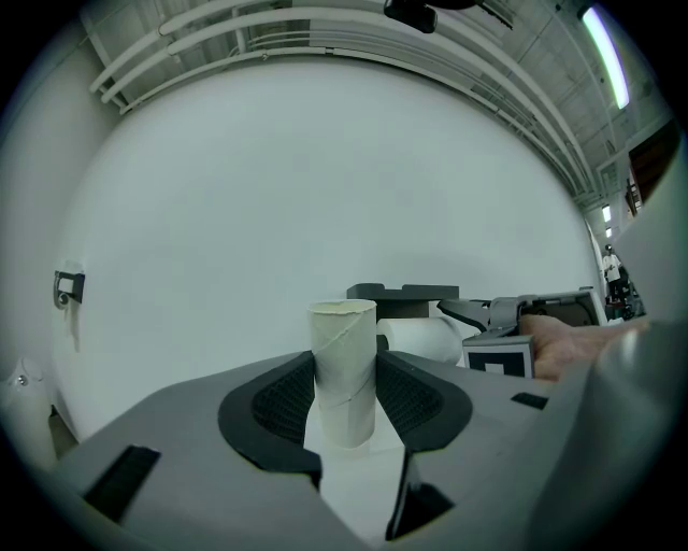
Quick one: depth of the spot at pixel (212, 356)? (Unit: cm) 24.3
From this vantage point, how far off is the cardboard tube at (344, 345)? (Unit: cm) 8.4
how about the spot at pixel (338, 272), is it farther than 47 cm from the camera no
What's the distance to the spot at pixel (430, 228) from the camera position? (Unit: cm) 33.6
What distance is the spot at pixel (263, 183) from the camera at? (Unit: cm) 31.8
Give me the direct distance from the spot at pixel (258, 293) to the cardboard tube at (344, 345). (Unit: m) 0.249
